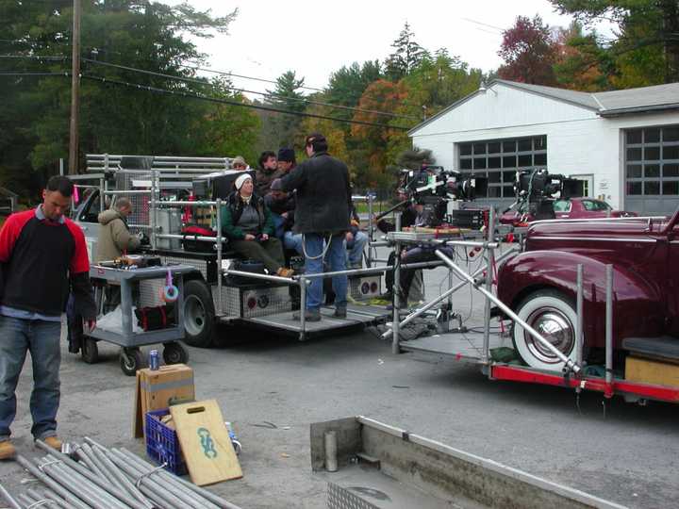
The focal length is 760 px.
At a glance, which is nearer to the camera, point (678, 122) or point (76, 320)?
point (76, 320)

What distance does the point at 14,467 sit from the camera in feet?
17.8

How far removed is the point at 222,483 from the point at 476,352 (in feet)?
9.68

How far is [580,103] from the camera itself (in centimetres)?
3102

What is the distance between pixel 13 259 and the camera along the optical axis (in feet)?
18.8

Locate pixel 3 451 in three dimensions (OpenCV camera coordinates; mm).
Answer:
(-2420, 1415, 5504)

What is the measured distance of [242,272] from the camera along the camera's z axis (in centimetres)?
884

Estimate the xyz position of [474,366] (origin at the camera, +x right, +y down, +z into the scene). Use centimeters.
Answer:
(149, 123, 843)

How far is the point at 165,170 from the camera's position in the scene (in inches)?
450

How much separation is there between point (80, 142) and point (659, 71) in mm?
31657

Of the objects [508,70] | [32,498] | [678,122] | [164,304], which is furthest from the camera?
[508,70]

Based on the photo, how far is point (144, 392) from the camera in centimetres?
584

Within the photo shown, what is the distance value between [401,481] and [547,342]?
80.0 inches

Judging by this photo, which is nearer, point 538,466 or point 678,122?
point 538,466

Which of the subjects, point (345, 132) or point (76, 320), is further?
point (345, 132)

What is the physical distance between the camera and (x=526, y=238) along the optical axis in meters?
7.46

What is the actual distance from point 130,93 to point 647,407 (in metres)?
35.1

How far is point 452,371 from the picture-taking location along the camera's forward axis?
8.21 metres

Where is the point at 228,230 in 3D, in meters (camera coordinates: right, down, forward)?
(-1.34, -0.29, 9.27)

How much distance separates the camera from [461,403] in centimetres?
693

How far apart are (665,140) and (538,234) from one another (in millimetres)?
24266

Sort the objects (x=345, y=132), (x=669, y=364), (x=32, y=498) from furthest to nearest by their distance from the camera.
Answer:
(x=345, y=132), (x=669, y=364), (x=32, y=498)

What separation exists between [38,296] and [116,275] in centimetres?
262
